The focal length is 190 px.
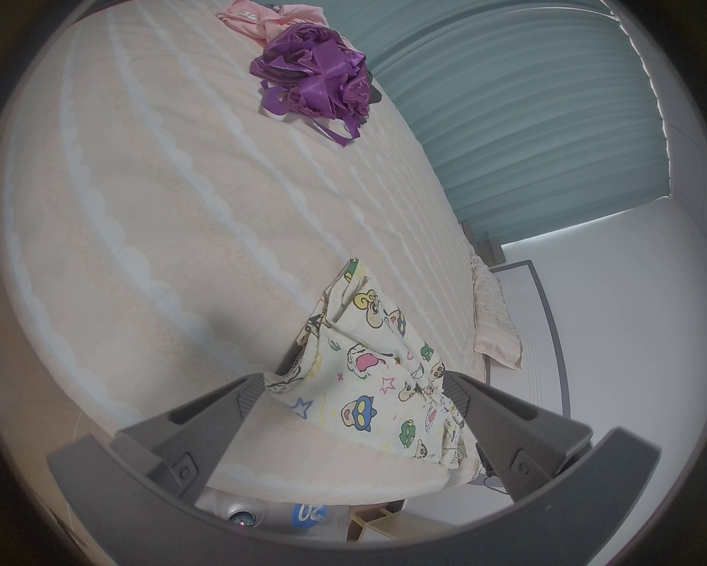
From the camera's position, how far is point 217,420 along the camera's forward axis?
5.1 cm

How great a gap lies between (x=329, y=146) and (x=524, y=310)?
4.674ft

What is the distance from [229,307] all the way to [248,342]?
2.9cm

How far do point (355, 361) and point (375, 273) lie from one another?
0.123 m

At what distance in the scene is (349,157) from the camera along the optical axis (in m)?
0.289

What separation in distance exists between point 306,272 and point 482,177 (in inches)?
64.02

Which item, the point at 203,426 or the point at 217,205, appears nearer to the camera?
the point at 203,426

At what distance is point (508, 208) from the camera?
1.250 metres

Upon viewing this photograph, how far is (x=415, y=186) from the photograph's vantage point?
55.1 centimetres

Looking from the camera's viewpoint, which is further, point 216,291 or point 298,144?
point 298,144

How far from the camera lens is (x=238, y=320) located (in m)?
0.123

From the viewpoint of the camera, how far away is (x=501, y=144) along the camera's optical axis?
0.928 meters

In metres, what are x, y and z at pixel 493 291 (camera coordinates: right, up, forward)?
(0.875, -0.052, 1.019)

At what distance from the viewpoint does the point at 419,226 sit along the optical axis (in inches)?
18.30

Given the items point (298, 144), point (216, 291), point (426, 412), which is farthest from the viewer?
point (426, 412)

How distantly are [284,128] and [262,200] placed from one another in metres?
0.125

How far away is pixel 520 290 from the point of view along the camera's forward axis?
42.45 inches

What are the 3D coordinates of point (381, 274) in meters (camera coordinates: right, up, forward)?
(0.042, 0.012, 0.275)

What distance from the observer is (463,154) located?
1.098 m

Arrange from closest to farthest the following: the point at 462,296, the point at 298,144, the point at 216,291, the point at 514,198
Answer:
1. the point at 216,291
2. the point at 298,144
3. the point at 462,296
4. the point at 514,198

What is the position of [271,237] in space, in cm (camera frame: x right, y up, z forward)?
(-7.2, 4.0, 15.8)

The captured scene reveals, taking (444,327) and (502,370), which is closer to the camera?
(444,327)

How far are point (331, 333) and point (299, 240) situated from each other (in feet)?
0.313
